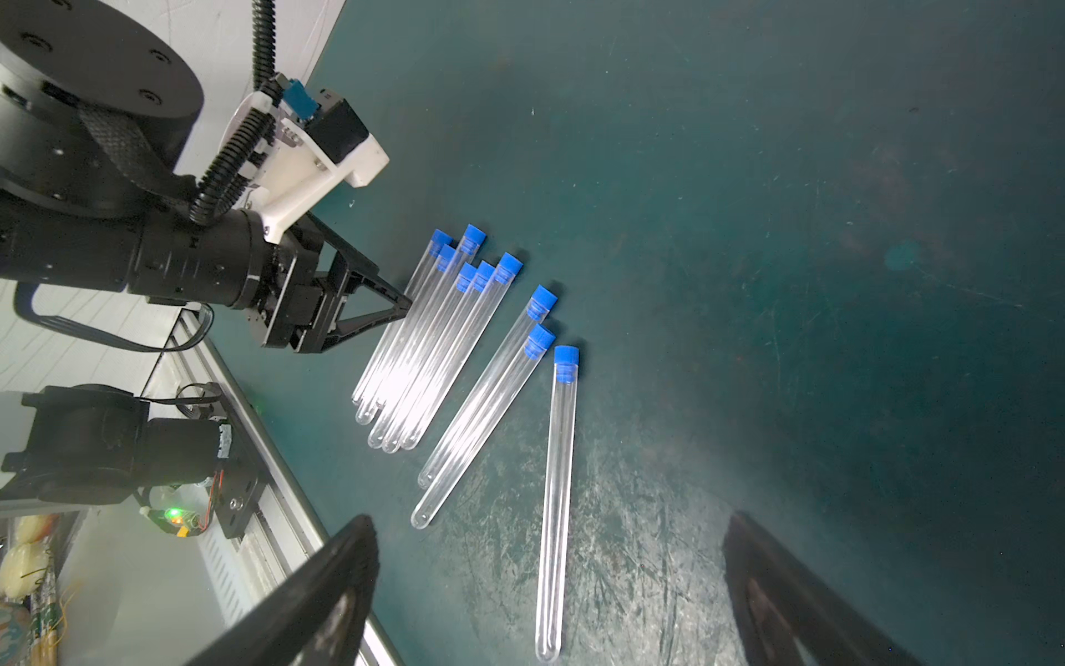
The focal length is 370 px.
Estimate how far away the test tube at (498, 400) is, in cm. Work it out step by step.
Actual size ≈ 16.6 cm
Endpoints: (414, 526), (546, 329)
Size in pixels = √((546 - 414)² + (526 - 329)²) = 237 px
Depth = focal length × actual size / size in pixels = 370 × 16.6 / 237 = 25.9 cm
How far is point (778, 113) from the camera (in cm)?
21.9
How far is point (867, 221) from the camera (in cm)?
18.4
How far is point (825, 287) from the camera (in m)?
0.19
